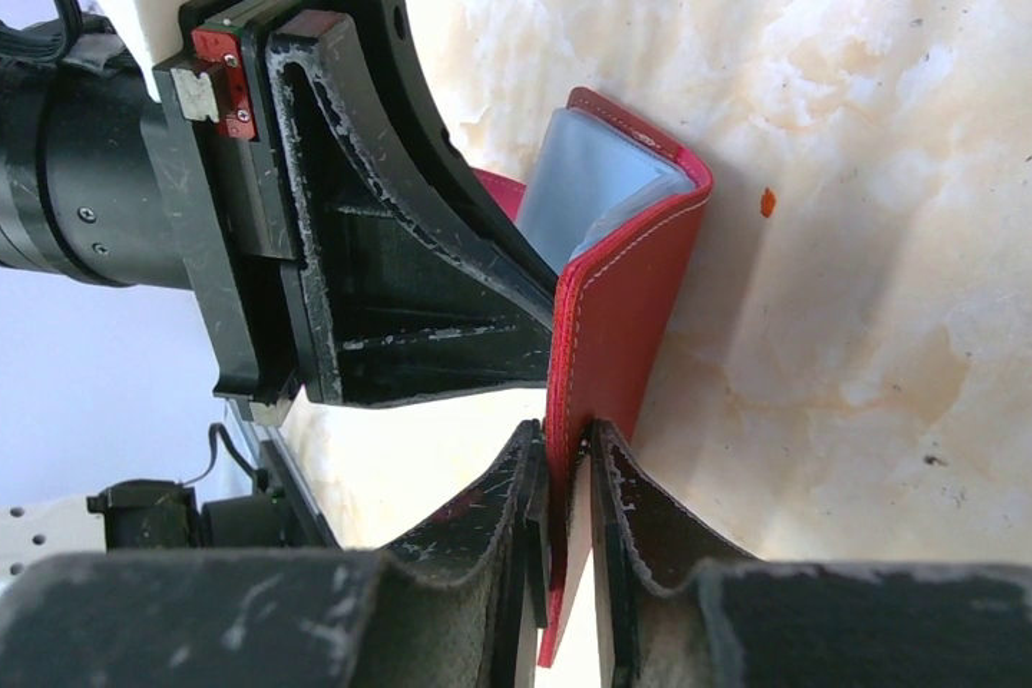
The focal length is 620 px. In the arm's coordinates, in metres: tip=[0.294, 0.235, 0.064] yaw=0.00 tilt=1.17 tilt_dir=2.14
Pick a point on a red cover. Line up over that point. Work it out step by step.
Red cover: pixel (618, 285)
Spot straight below the gripper: (707, 421)
Error right in the image ≈ 0.018 m, after correcting for the viewing angle (in raw pixels, the point is left of the landing spot)
Error up in the image ≈ 0.034 m
Image right, in the arm's axes = (cos(yaw), sin(yaw)) = (cos(0.00), sin(0.00)) = (1.000, 0.000)
Image up, in the arm's axes = (-sin(yaw), cos(yaw)) = (0.000, 1.000)
Move = error right * image right + error up * image up = 0.018 * (1.000, 0.000) + 0.034 * (0.000, 1.000) = (0.018, 0.034) m
New position = tip + move = (0.294, 0.235) + (0.018, 0.034) = (0.312, 0.269) m
Length of the move = sqrt(0.018^2 + 0.034^2) = 0.038 m
Already lined up (within 0.02 m)? 0.038 >= 0.02, so no
